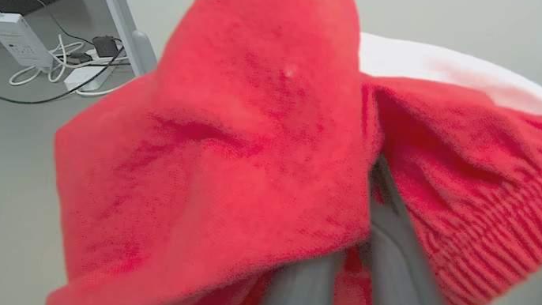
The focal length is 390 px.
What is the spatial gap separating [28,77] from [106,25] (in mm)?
369

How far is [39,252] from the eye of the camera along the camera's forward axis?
0.788 metres

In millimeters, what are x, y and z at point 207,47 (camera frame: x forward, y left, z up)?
(88, 14, 23)

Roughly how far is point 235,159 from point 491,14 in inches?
23.52

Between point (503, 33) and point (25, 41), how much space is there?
124.6 cm

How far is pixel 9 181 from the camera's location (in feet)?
3.161

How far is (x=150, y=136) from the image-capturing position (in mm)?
89

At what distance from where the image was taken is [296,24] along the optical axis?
0.082m

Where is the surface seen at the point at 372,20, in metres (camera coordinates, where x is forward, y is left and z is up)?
(0.624, -0.169, 0.226)

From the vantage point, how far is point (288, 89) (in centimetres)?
8.1

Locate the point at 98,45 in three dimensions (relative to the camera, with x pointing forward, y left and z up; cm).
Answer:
(135.5, 54.5, 34.7)

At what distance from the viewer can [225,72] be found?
3.35 inches

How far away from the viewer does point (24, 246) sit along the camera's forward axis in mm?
808

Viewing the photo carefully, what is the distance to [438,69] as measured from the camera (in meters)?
0.097

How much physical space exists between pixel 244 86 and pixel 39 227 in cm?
88.1

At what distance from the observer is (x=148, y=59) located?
3.082 feet
